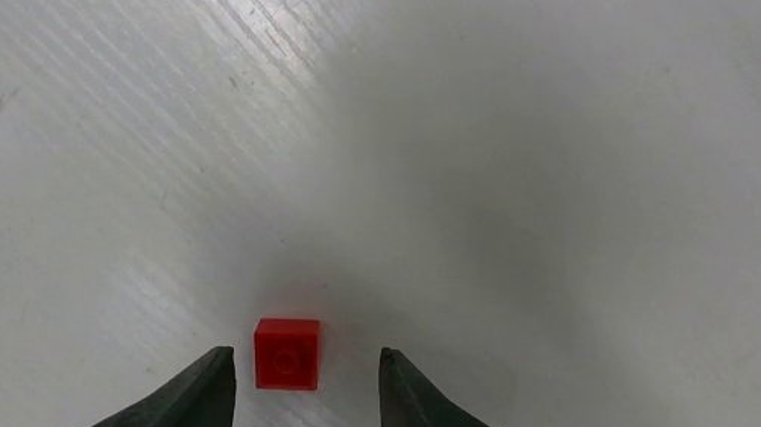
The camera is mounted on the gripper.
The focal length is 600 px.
**Tell me the distance from the camera to the small red lego at [286, 342]. Reply in plain English.**
Close to 15.0 centimeters.

**Set the gripper width for the small red lego at [286, 342]: how wide is it? Reply in plain English.**
About 1.6 centimeters.

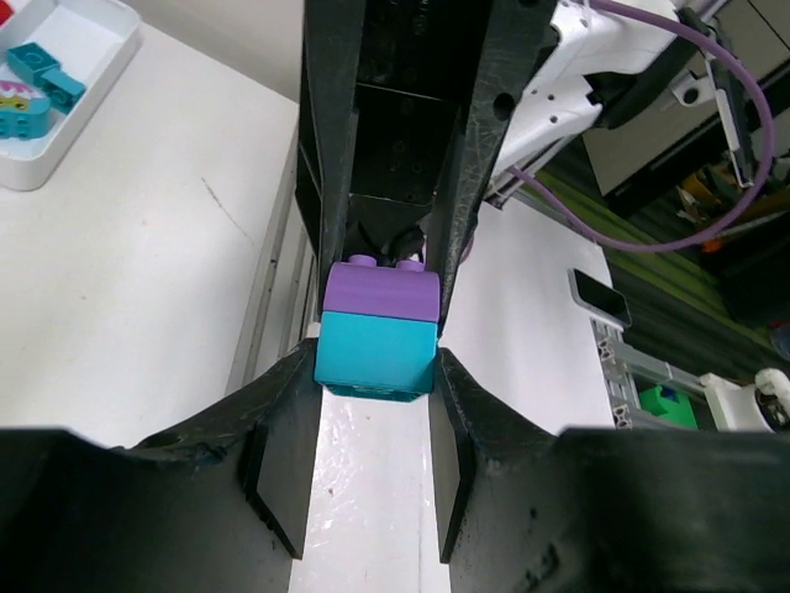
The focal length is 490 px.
**Tell me the distance from the camera to the lego at [58, 85]. Reply in plain English.**
Close to 45.9 centimeters.

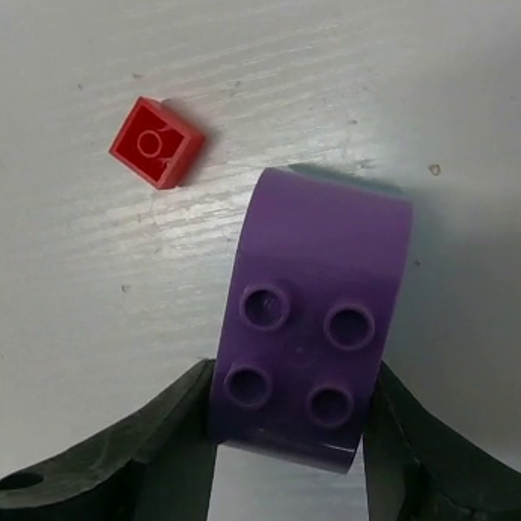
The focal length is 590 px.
**Tell me the distance from the camera to the purple curved brick at [321, 255]. Reply in plain English.**
Close to 11.6 centimeters.

